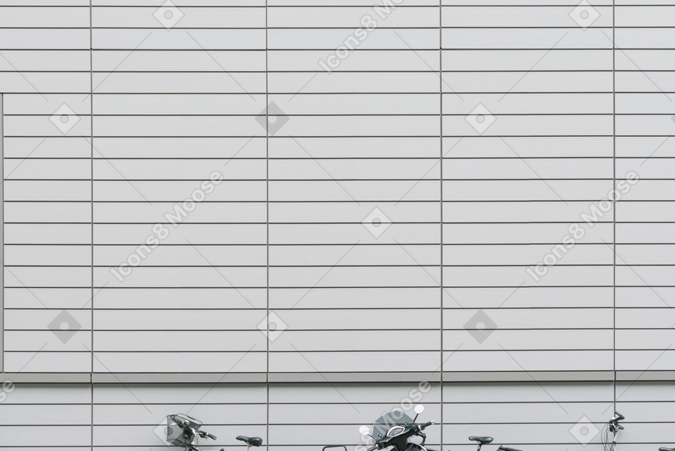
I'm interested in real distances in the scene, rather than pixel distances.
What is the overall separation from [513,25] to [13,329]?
6.54 m

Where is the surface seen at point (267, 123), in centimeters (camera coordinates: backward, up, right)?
(-813, 114, -79)

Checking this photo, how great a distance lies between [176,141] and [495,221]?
369 centimetres

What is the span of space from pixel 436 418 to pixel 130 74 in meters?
5.15

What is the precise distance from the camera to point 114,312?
26.4 ft

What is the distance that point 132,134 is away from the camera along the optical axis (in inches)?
321

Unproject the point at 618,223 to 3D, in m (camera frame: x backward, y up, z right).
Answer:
(-7.89, 0.02, 3.15)

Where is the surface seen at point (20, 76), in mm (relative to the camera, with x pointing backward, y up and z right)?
(-8254, 1655, -3540)

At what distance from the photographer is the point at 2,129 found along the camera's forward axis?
27.0 feet

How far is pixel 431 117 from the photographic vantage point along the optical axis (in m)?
8.07

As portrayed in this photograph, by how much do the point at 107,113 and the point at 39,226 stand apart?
58.0 inches

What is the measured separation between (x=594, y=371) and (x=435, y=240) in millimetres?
2295

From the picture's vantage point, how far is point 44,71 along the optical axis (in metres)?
8.25

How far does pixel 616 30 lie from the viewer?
26.4 feet

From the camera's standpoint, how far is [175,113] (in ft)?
26.8

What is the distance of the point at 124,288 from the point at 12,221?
1.46m

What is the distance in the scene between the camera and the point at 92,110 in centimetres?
820

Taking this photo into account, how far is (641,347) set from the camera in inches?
307
